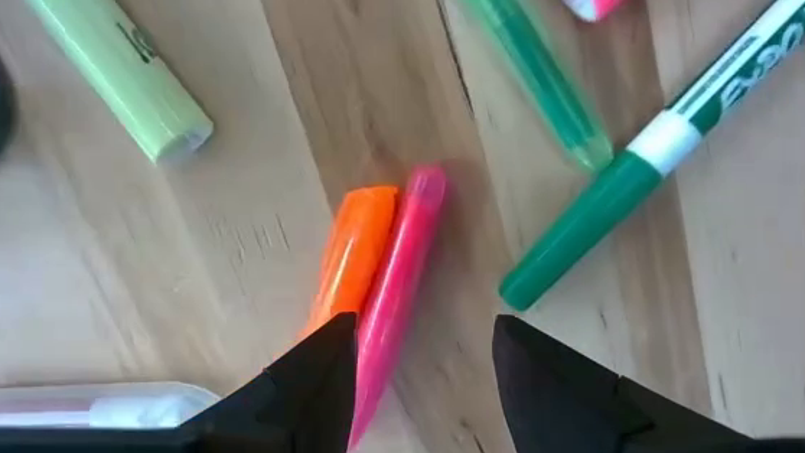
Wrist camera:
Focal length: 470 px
Is the orange marker at (349, 264) to the gripper's left or to its right? Answer in a sentence.
The orange marker at (349, 264) lies to the gripper's left.
So is the pink marker at (391, 300) left of the fingers, or right of them? Answer in a sentence.
To line up with the pink marker at (391, 300), the gripper must shift left.
How far ahead along the tool axis is the green marker at (635, 182) from the TCP? Answer in a sentence.
Ignoring sideways offset, the green marker at (635, 182) is ahead of the fingertips along the approach axis by 0.011 metres.
left/right distance from the fingertips to the green marker at (635, 182)
Answer in a sentence.
Laterally, the green marker at (635, 182) lies away from the gripper tips by 0.046 metres to the right.
Tell me whether the pink marker at (391, 300) is above or below the gripper axis in the wrist view, and how far. Answer in a sentence.
On the wrist cam picture, the pink marker at (391, 300) is away from where the fingers aim, vertically, by 0.003 metres up.
Determine the vertical component, in the gripper camera image, of the green marker at (635, 182)'s offset from the gripper's pointing line. Answer in a sentence.
In the tool frame, the up-or-down offset from the tool line to the green marker at (635, 182) is 0.035 metres up.
If we only count the gripper's forward direction, how far is the pink marker at (391, 300) from the fingertips? Answer in a sentence.
For the fingertips to be even with the pink marker at (391, 300), the arm must advance 0.015 metres.
